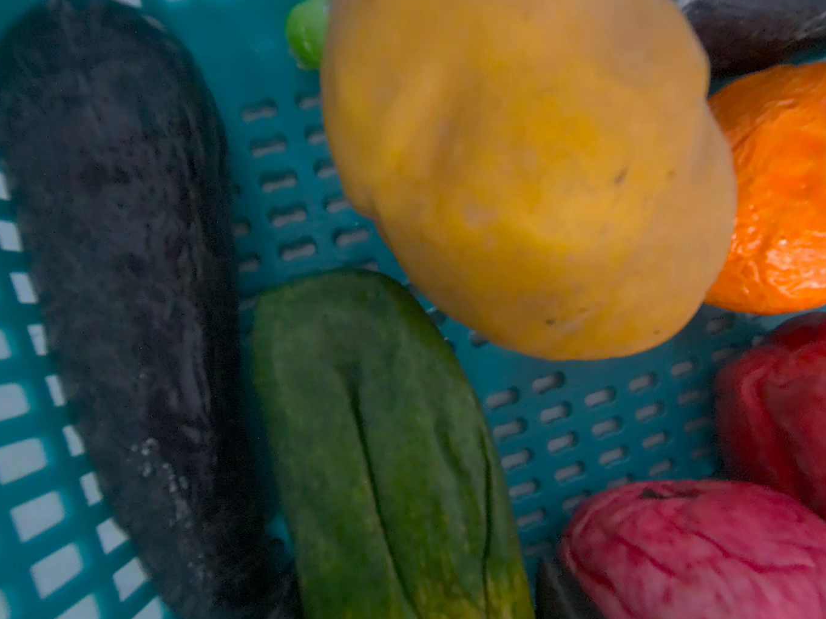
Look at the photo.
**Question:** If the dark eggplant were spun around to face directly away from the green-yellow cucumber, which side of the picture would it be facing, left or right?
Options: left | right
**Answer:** left

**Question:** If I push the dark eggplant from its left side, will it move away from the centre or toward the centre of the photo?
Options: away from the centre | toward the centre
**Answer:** toward the centre

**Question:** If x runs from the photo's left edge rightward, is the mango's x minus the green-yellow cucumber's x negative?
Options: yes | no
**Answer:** no

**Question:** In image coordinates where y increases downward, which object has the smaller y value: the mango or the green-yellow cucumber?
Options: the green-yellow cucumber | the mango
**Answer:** the mango

